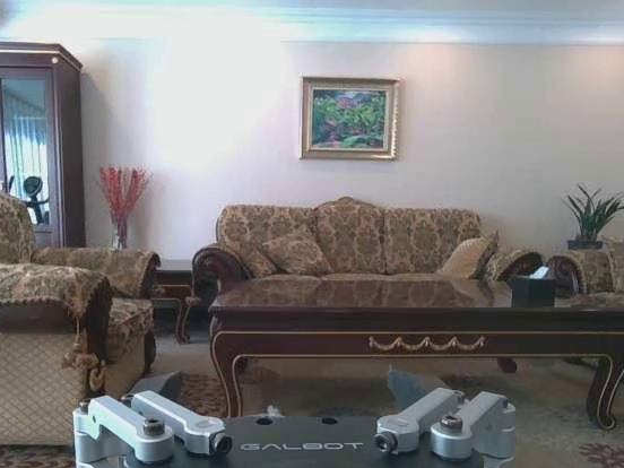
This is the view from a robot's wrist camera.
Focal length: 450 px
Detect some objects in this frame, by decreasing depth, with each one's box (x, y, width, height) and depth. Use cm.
1. framed painting: [301, 77, 98, 84]; 361.1 cm
2. green potted plant: [565, 184, 59, 66]; 353.6 cm
3. patterned cushion: [314, 197, 71, 77]; 342.9 cm
4. floral upholstered sofa: [193, 197, 350, 95]; 342.3 cm
5. patterned cushion: [217, 205, 96, 43]; 340.0 cm
6. patterned cushion: [383, 208, 97, 67]; 339.2 cm
7. patterned cushion: [262, 231, 68, 45]; 319.3 cm
8. patterned cushion: [436, 232, 63, 47]; 304.3 cm
9. patterned cushion: [227, 243, 50, 35]; 296.4 cm
10. wooden side table: [151, 260, 50, 84]; 290.8 cm
11. floral upholstered sofa: [548, 239, 76, 67]; 249.7 cm
12. patterned cushion: [32, 248, 126, 49]; 223.9 cm
13. black tissue box: [511, 277, 45, 30]; 188.7 cm
14. patterned cushion: [106, 297, 47, 65]; 182.9 cm

